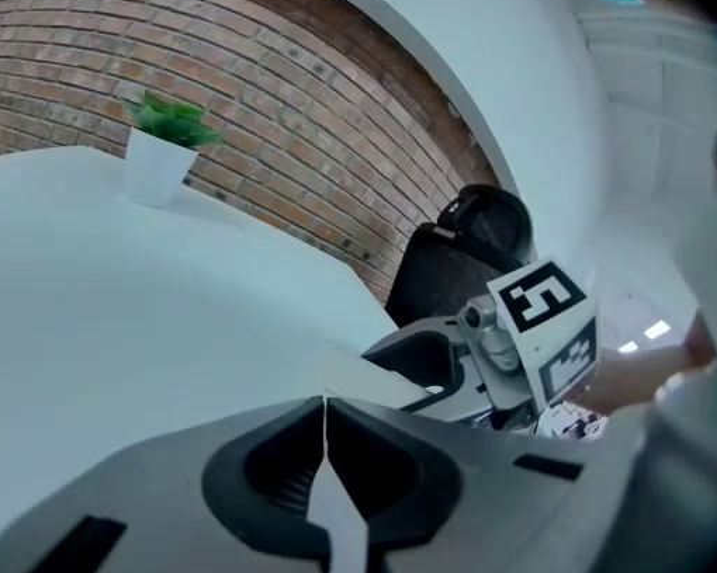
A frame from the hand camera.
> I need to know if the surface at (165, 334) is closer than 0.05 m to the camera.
No.
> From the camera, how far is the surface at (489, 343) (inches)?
Roughly 6.0 in.
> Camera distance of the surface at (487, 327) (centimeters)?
The depth is 16.0 cm.
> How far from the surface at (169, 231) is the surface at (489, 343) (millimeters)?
roughly 354 mm
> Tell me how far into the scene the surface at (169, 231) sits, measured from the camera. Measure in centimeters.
About 19.6 cm from the camera.
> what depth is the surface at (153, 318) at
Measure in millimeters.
It's 106 mm away.
